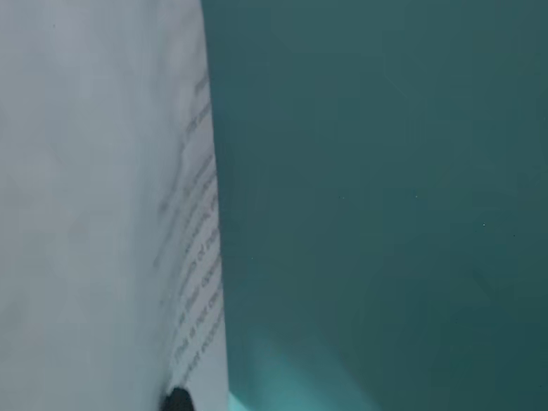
(1) Give me the direct distance from the surface at (469, 309) to the surface at (535, 297). Reply in plain English.
Solution: Looks like 0.010 m.
(2) does the surface at (345, 409) exceed 0.2 m in distance from the camera
True or false?
Solution: False
(3) Could you estimate how far the surface at (536, 404) is from the camera? Reply in plain English.
Solution: Looks like 0.077 m.
(4) What depth would a depth sensor at the camera report for the surface at (535, 297)? Reply in plain English.
Solution: Roughly 0.074 m from the viewpoint.
(5) Work out how far the surface at (469, 309) is from the camera's viewpoint. Reply in plain English.
Solution: Roughly 0.081 m from the viewpoint.
(6) Need depth of the surface at (441, 293) from the camera. Reply in plain English.
Solution: 0.084 m or so.
(7) What's the distance from my viewpoint to the surface at (535, 100)? Reply in plain English.
Solution: About 0.067 m from the camera.
